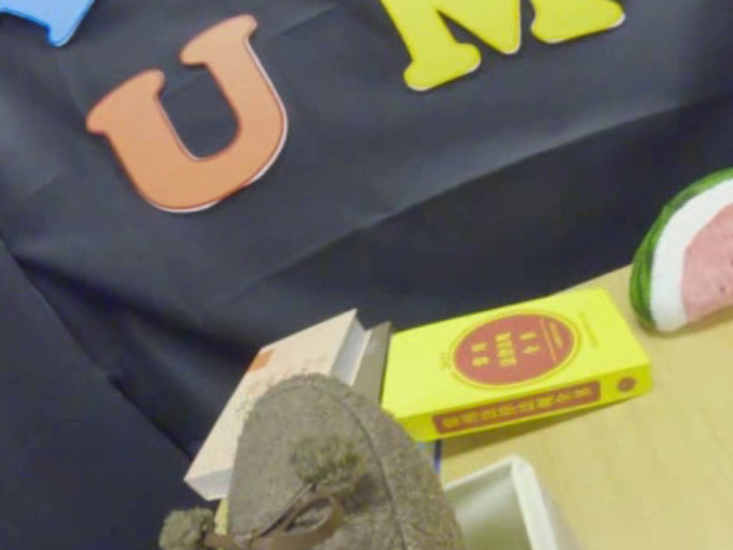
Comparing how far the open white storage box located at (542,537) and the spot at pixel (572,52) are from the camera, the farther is the spot at pixel (572,52).
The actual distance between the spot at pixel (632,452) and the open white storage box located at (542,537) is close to 9.4 in.
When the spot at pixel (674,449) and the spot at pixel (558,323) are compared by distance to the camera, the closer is the spot at pixel (674,449).
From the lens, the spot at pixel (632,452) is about 14.7 in away.
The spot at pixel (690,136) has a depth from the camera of 26.7 in.
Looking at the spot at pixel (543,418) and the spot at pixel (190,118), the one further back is the spot at pixel (190,118).
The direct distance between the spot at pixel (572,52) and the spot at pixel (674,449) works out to 25.3 in.
